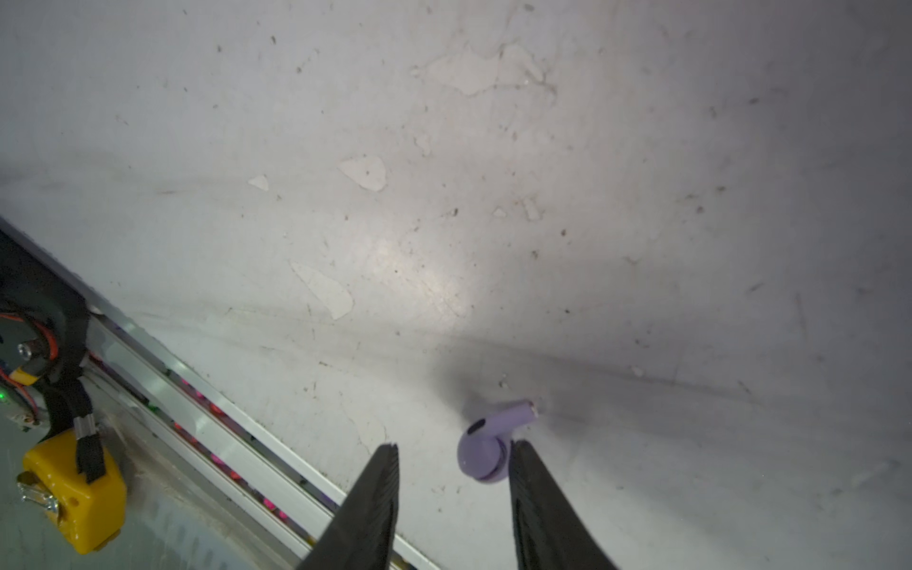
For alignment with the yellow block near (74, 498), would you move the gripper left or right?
left
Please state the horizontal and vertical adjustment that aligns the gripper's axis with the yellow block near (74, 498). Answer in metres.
left by 0.194 metres, down by 0.084 metres
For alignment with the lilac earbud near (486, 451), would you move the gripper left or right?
right
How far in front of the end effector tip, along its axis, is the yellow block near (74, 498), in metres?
about 0.040 metres
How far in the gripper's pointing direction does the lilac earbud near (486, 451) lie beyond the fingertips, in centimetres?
about 1.0 centimetres
